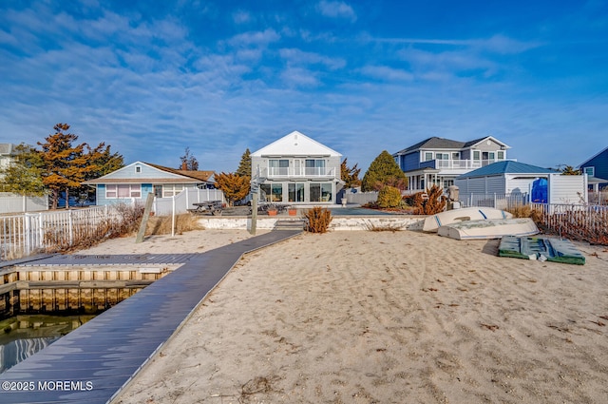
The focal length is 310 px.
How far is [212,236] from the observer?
12234 millimetres

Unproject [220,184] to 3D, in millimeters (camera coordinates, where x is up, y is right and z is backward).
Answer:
(1511, -7347, -27781)

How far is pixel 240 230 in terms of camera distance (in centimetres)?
1395

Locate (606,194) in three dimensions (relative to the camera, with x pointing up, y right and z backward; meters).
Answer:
(0.44, 17.57, -18.25)

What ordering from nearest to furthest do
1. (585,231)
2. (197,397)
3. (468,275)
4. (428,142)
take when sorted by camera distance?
(197,397)
(468,275)
(585,231)
(428,142)

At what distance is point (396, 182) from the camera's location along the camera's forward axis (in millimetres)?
31359

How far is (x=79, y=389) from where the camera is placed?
2.73 metres

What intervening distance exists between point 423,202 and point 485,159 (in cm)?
2589

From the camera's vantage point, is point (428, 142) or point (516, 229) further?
point (428, 142)

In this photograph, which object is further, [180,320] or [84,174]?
[84,174]

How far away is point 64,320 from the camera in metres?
6.59

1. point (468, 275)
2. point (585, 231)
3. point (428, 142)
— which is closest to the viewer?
point (468, 275)

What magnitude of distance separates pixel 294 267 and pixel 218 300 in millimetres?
2569

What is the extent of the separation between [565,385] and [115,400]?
12.8 feet

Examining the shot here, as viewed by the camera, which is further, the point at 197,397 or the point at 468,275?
the point at 468,275

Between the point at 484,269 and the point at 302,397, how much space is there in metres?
5.89

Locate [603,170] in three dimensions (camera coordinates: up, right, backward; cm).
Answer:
(320, 3063, -3212)

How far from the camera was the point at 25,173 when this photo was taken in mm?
27594

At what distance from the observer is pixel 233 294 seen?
5527 mm

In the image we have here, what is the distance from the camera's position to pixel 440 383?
9.43 feet

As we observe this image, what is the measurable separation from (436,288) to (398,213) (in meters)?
12.4

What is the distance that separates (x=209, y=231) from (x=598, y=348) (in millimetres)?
12484

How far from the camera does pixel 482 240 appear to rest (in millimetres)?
10719
